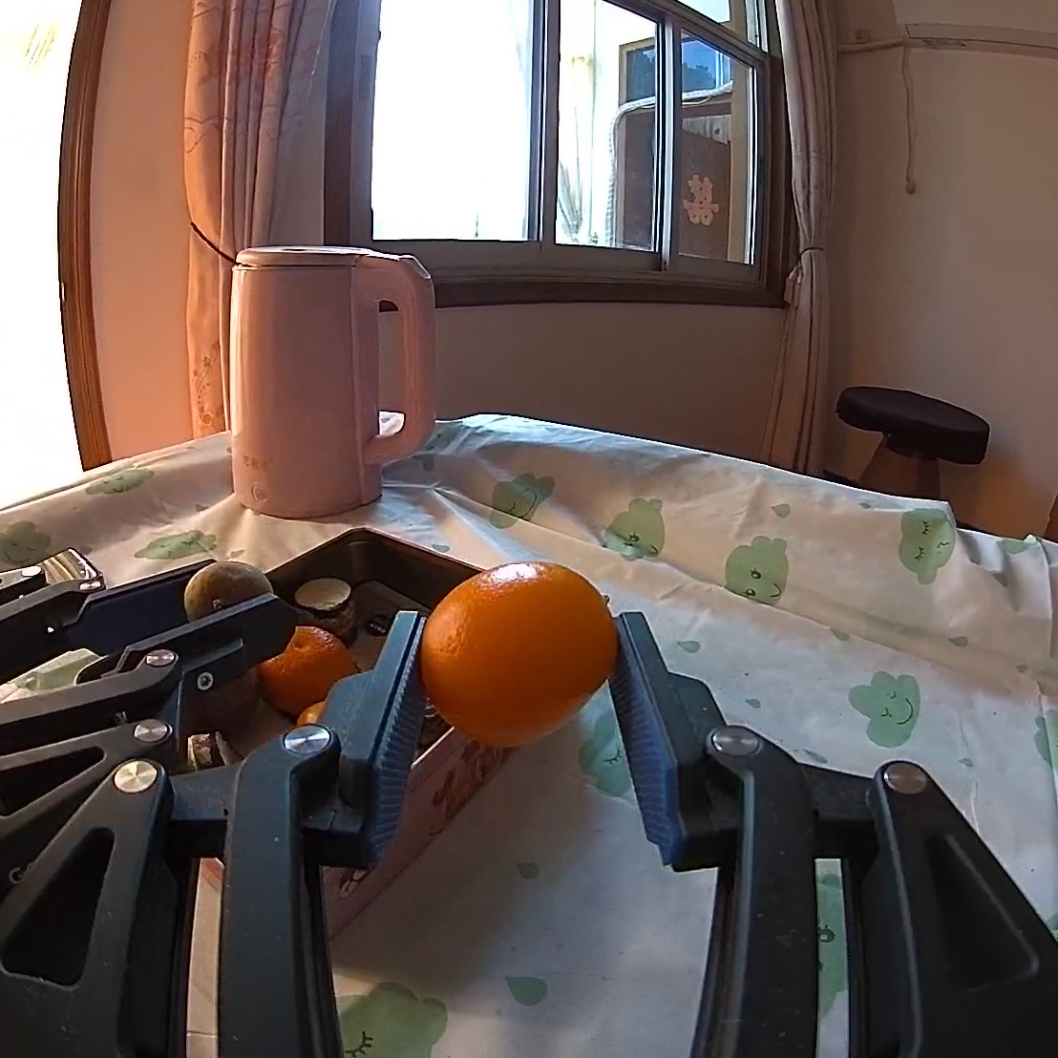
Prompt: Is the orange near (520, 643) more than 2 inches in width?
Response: No.

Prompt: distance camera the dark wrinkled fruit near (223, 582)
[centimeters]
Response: I'd say 15.1 centimeters.

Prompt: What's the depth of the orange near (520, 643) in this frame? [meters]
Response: The depth is 0.100 meters.

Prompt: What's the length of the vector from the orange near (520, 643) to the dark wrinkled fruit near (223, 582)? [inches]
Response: Roughly 3.9 inches in a straight line.

